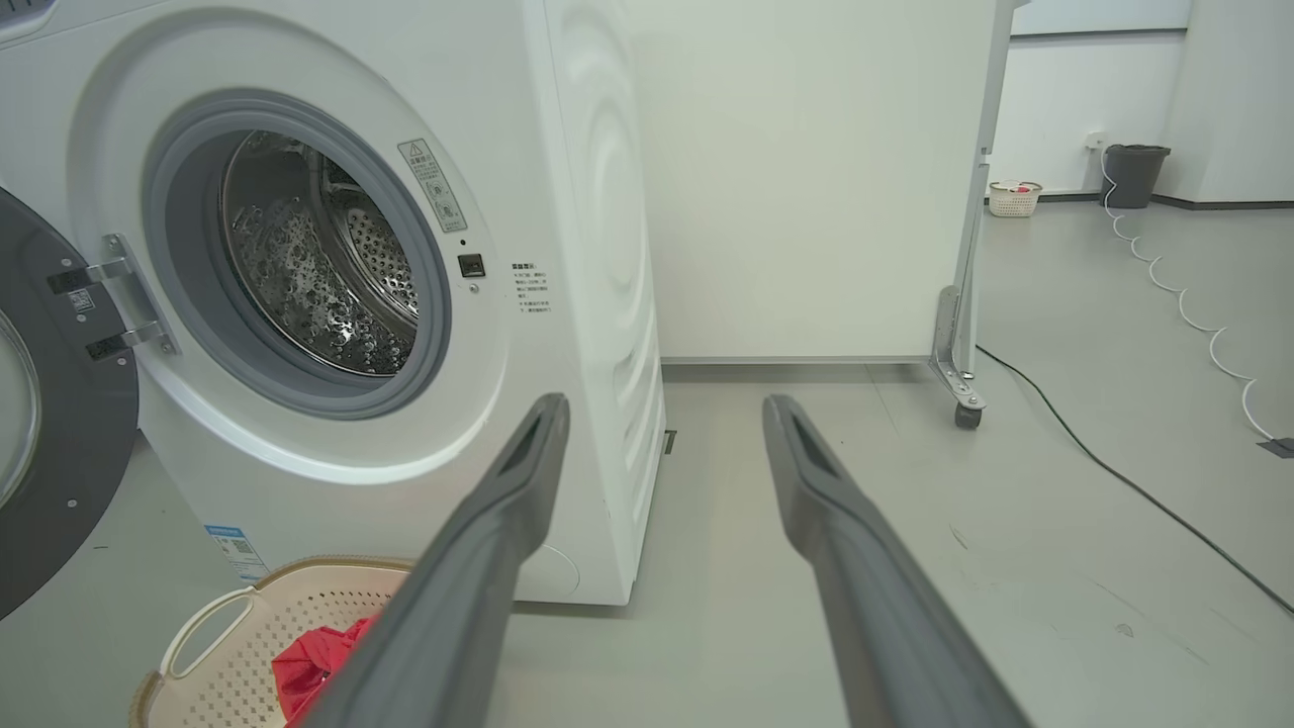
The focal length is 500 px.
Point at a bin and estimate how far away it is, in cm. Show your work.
Pixel: (1129, 165)
Endpoints: (1103, 175), (1157, 177)
Span in the image = sqrt((1157 - 1103)^2 + (177 - 175)^2) = 54 px
Real span ≈ 27.0 cm
Distance from the camera = focal length * real span / span in the image = 500 * 27.0 / 54 = 250.0 cm
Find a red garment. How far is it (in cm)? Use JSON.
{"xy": [311, 658], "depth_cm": 51.4}
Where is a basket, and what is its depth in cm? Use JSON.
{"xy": [320, 593], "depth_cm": 58.4}
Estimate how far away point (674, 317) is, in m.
1.099
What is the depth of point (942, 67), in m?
0.809
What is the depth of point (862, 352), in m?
1.070
